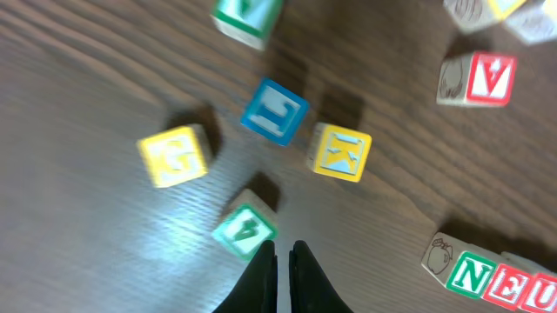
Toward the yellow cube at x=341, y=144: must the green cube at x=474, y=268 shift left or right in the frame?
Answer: Left.
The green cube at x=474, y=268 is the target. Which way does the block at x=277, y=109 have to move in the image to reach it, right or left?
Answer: Right.
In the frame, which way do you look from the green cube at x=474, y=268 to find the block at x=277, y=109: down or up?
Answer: Up.
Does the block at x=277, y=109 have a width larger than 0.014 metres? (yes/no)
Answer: Yes.
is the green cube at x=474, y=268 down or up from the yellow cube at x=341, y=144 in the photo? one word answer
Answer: Down.
